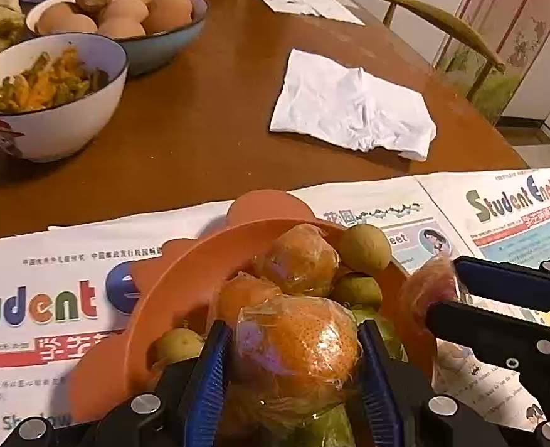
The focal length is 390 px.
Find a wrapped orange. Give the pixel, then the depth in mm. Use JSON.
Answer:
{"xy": [297, 351], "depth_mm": 98}

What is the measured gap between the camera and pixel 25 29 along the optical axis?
26.2 centimetres

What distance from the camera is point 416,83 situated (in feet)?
1.492

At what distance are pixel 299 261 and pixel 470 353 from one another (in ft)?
0.413

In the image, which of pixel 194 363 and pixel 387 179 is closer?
pixel 194 363

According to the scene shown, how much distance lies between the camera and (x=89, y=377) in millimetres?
129

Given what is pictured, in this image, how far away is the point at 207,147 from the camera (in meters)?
0.273

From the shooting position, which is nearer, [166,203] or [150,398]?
[150,398]

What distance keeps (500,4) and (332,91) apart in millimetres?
1694

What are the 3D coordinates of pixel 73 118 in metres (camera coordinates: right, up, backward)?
(-0.117, 0.061, -0.196)

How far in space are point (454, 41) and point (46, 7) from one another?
1741 mm

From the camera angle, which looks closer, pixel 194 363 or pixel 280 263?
pixel 194 363

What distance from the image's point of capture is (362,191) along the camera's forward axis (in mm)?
278

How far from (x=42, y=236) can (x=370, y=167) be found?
0.786 feet

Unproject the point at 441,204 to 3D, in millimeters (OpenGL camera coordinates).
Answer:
(133, 16, -289)

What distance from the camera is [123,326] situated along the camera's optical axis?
16.9cm

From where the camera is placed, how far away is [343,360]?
0.333ft

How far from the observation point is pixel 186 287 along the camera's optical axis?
0.579 ft
